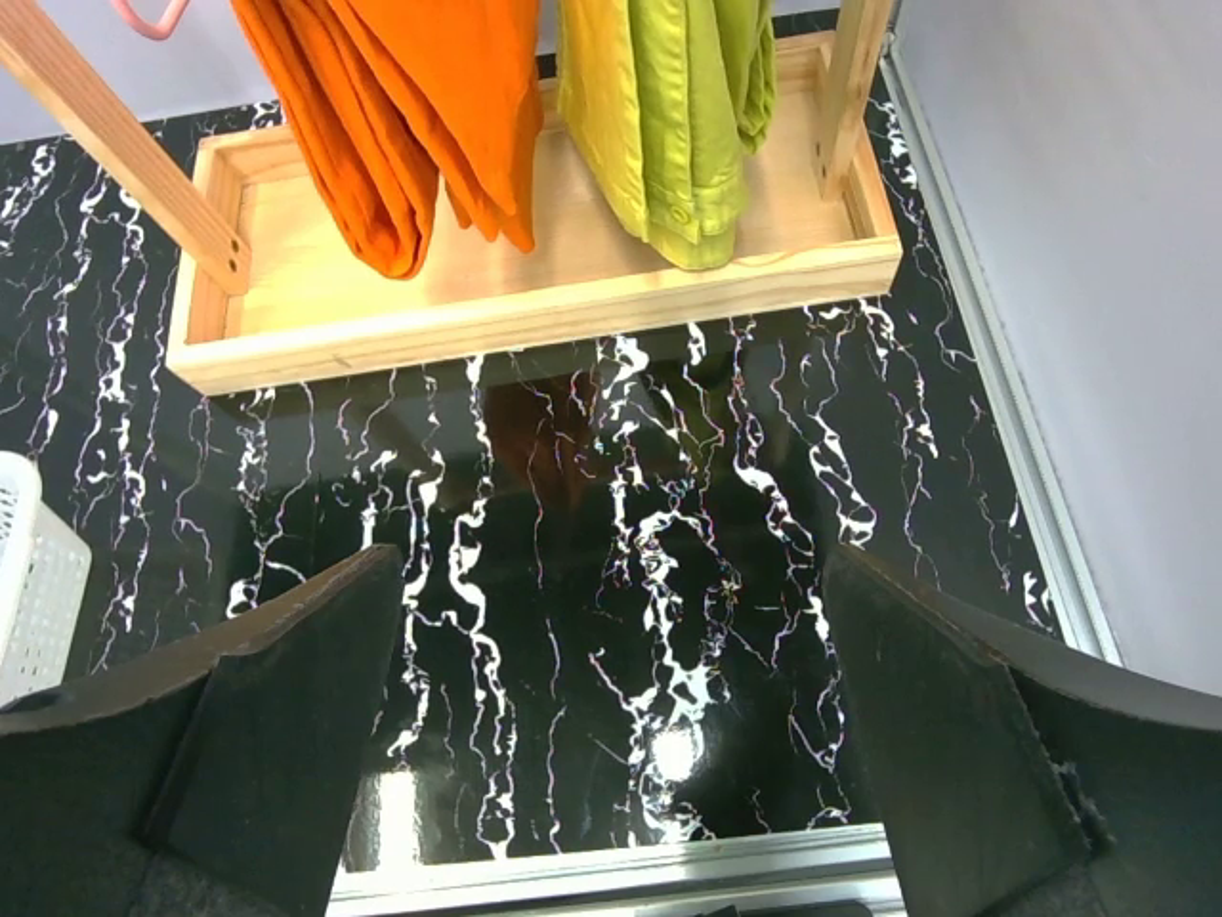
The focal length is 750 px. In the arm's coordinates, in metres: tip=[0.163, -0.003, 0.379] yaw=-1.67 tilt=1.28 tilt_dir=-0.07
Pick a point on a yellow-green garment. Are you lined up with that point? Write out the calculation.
Yellow-green garment: at (669, 81)
Where the gripper would land if it went straight down: (683, 719)
Error right in the picture: about 0.015 m
Error up in the picture: about 0.298 m
Picture right, in the arm's axes = (cos(yaw), sin(yaw)) = (cos(-1.67), sin(-1.67)) = (-0.099, -0.995)
Picture up, in the arm's axes = (-sin(yaw), cos(yaw)) = (0.995, -0.099)
Move = error right * picture right + error up * picture up = 0.015 * (-0.099, -0.995) + 0.298 * (0.995, -0.099) = (0.295, -0.044) m
New position = tip + move = (0.163, -0.003) + (0.295, -0.044) = (0.458, -0.047) m
Length of the move = sqrt(0.295^2 + (-0.044)^2) = 0.298 m
Lined up (within 0.02 m)? 0.298 >= 0.02, so no
